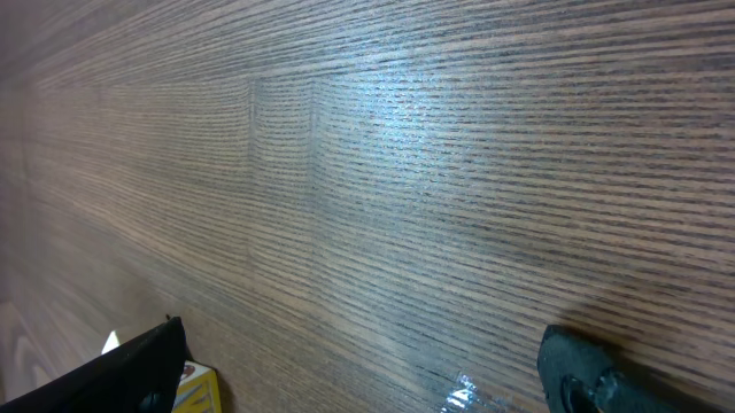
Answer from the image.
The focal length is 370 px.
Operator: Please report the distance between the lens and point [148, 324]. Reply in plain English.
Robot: 9 inches.
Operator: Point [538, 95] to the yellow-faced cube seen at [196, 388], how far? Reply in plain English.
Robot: Close to 8 inches.
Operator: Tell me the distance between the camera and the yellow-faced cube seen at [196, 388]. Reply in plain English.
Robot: The yellow-faced cube seen at [196, 388] sits about 7 inches away.
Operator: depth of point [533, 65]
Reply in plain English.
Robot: Around 3 inches.
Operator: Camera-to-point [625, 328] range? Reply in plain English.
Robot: Point [625, 328] sits about 3 inches away.
